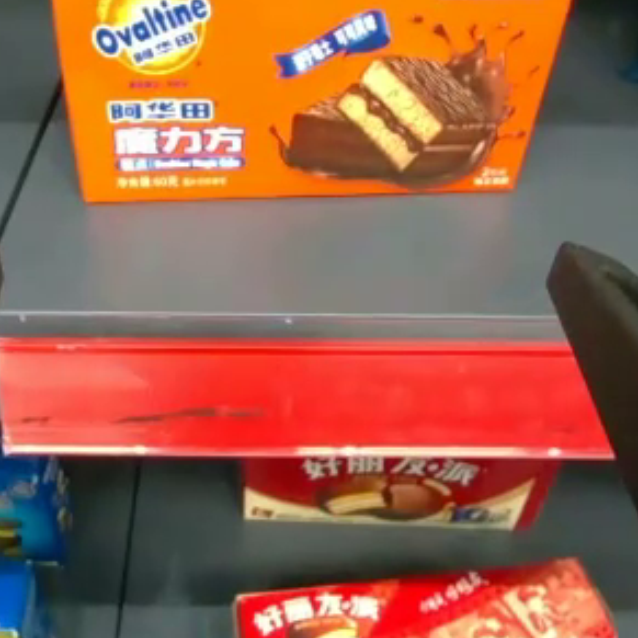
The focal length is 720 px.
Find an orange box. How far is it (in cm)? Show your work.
Pixel: (308, 44)
Opposite edges: (61, 54), (556, 49)
Span in the image = √((556 − 61)² + (54 − 49)²) = 495 px
Physical span ≈ 21.2 cm
Distance from the camera = focal length × physical span / span in the image = 720 × 21.2 / 495 = 30.8 cm
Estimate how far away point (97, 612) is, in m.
0.549
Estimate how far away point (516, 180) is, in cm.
33.4
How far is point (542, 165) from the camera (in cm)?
34.1
